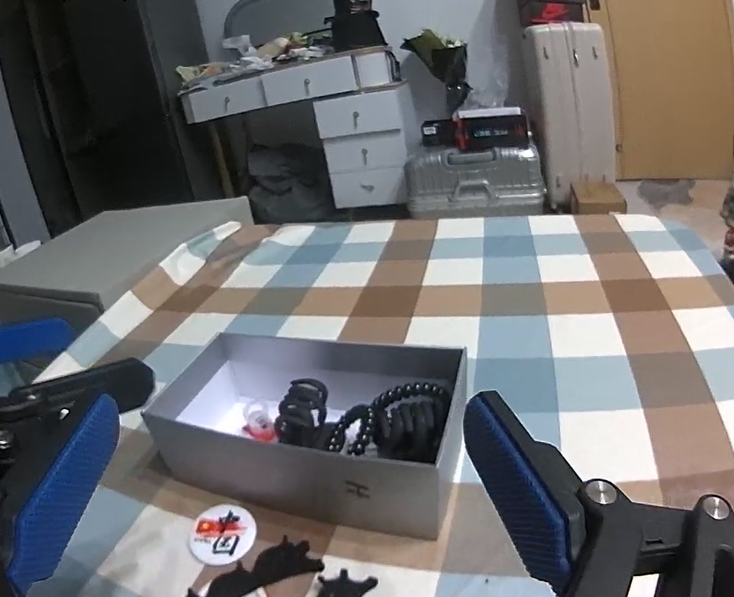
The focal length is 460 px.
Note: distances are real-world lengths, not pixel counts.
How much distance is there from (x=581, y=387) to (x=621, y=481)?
0.090m

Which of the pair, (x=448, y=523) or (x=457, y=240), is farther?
(x=457, y=240)

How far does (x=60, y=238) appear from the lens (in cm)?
77.7

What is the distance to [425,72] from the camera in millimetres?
1894

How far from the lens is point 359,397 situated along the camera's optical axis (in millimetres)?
318

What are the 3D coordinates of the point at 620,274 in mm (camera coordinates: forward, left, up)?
(435, -271, 20)

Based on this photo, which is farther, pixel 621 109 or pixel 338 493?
pixel 621 109

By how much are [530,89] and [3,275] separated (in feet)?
6.067

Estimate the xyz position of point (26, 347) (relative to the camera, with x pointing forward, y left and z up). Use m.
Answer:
(0.178, 0.163, -0.027)

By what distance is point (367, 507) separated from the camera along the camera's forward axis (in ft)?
0.741

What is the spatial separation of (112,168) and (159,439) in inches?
89.08

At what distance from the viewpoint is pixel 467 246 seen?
55.8 cm

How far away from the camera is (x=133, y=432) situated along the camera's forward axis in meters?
0.329

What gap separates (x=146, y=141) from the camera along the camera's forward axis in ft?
6.265

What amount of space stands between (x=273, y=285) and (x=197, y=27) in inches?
84.43

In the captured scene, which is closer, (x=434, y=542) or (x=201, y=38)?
(x=434, y=542)

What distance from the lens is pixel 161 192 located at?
2.041 m
